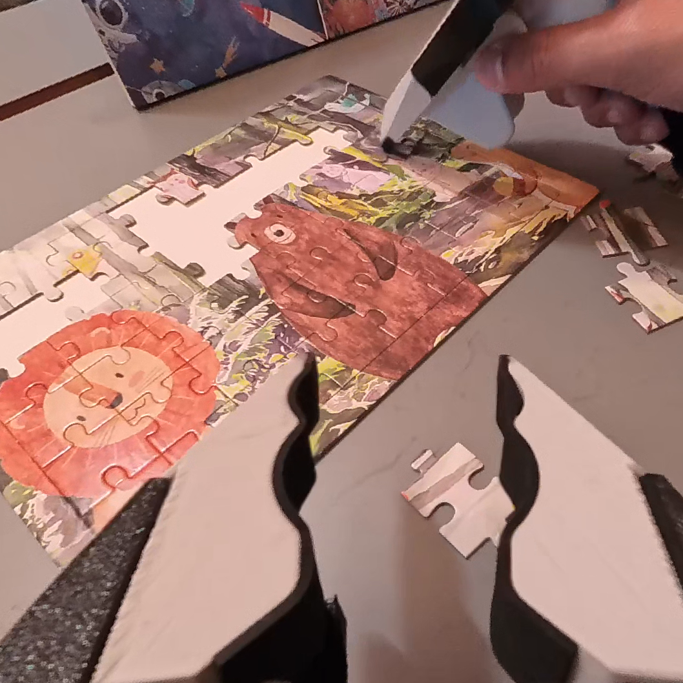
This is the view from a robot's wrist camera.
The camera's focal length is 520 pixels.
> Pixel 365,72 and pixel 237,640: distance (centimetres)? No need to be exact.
40 cm
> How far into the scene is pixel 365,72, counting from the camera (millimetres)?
397 mm
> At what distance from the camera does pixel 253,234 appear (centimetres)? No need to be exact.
29 cm
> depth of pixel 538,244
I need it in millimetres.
259 mm
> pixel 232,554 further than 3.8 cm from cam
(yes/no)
Yes
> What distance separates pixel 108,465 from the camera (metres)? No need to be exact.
0.21 m
